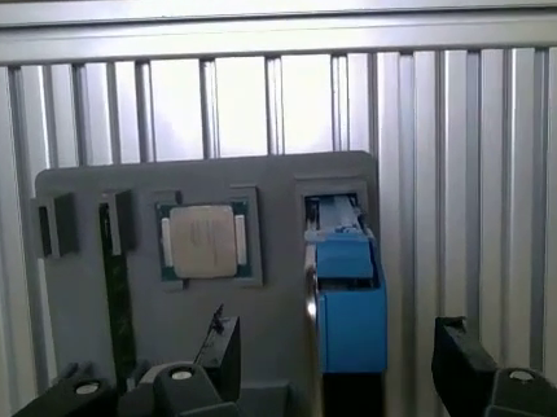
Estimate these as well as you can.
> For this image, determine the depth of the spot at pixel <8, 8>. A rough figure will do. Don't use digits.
Three hundred four millimetres.
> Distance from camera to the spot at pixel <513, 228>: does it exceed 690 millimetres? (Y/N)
N.
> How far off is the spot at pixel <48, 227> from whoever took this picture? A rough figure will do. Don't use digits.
Two hundred ninety-seven millimetres.
